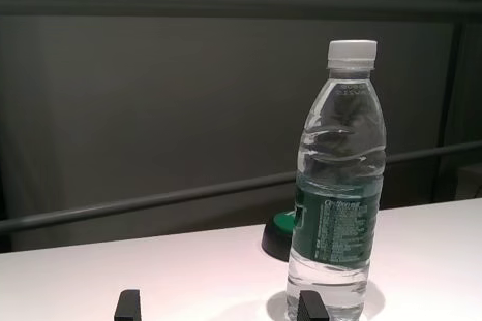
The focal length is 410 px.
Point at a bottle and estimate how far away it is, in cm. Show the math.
Position in the image: (342, 140)
Endpoints: (296, 179), (380, 189)
Size in the image = sqrt((380 - 296)^2 + (189 - 179)^2) = 85 px
Actual size: about 5.8 cm
Distance from the camera = focal length * actual size / size in the image = 410 * 5.8 / 85 = 28.0 cm
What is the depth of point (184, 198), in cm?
77.6
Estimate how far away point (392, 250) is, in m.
0.46
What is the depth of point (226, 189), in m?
0.81
